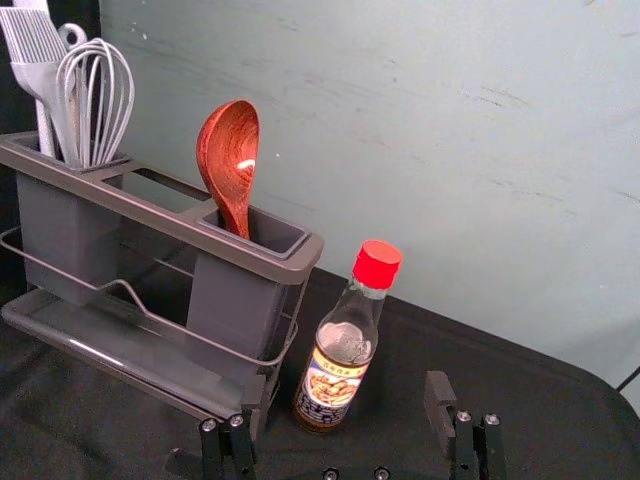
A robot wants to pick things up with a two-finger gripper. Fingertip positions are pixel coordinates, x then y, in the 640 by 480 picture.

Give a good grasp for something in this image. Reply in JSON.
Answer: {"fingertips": [[332, 275], [399, 305]]}

